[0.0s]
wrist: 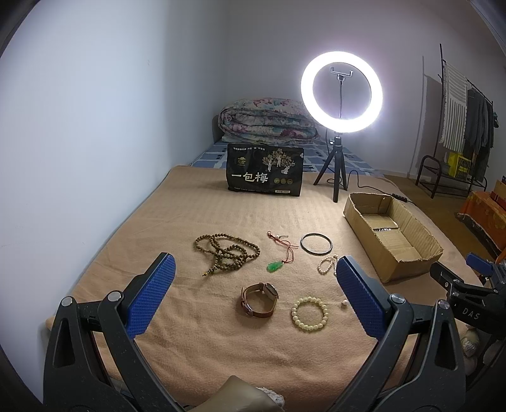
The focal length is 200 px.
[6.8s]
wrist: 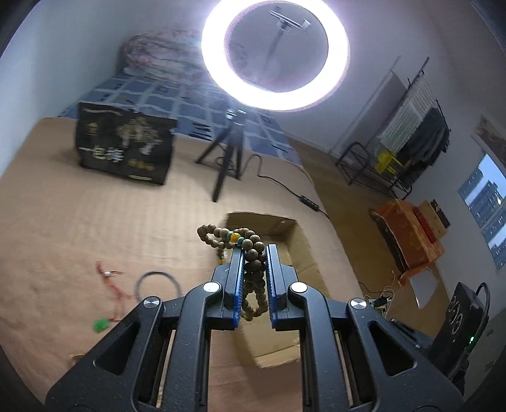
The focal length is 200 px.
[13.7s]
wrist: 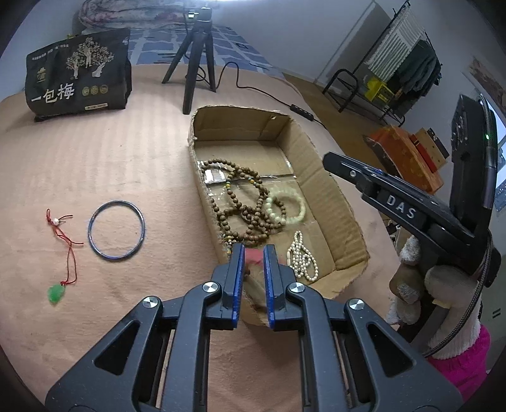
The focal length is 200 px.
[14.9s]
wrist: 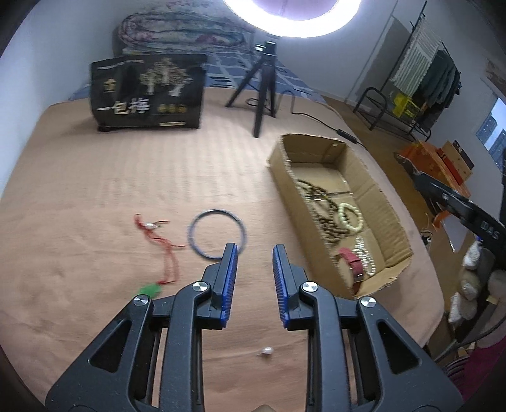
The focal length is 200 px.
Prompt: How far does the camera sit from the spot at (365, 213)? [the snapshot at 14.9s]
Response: 32.1cm

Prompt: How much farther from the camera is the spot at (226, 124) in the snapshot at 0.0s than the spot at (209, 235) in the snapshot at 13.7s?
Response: 104.0cm

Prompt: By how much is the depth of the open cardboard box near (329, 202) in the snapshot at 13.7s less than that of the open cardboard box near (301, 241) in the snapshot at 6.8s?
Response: 12.5cm

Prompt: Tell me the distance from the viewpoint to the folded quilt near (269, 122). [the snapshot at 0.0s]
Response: 126.6cm

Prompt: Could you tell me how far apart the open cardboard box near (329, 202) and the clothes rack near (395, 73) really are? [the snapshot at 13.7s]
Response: 231.8cm

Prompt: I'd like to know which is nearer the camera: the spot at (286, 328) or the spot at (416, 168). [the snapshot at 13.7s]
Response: the spot at (286, 328)

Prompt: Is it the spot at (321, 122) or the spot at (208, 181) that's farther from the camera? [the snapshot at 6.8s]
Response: the spot at (321, 122)

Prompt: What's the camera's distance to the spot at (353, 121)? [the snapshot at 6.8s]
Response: 188.6cm

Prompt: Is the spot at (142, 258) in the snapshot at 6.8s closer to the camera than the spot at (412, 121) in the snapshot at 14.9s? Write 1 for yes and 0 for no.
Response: 1

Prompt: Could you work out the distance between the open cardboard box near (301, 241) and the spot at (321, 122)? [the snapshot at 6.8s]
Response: 183.4cm

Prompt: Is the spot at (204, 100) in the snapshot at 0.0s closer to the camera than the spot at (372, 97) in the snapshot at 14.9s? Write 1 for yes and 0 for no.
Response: 1

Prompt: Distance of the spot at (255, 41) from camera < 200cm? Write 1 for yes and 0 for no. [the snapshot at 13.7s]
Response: 1

